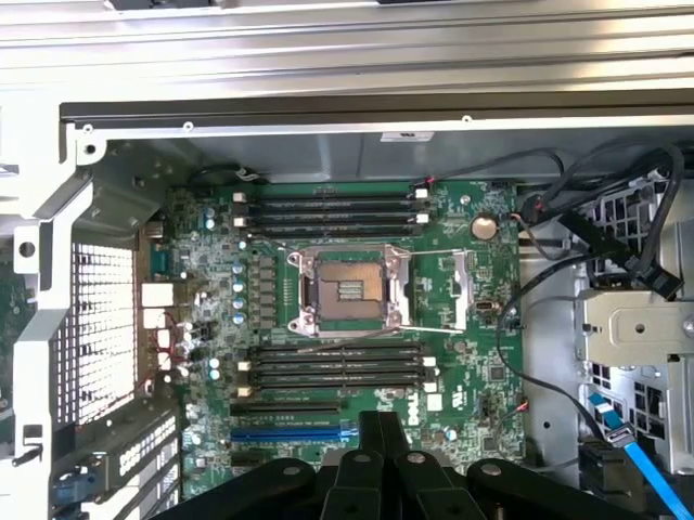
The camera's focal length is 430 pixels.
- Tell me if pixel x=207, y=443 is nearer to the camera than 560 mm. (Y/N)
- Y
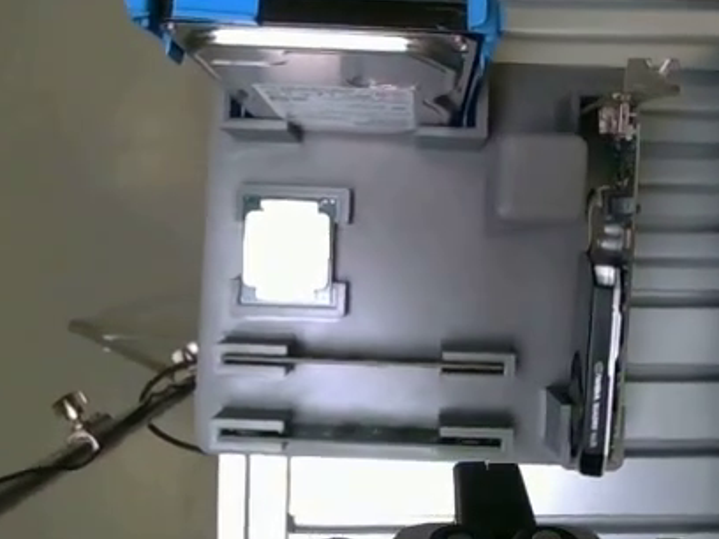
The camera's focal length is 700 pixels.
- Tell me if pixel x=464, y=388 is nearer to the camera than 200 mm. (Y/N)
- N
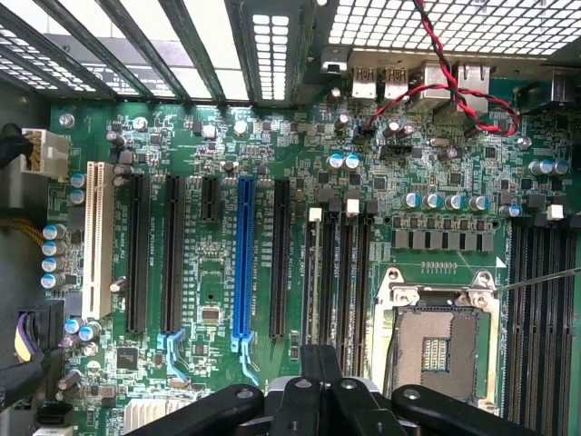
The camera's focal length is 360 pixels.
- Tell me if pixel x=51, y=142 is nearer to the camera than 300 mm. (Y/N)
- Y
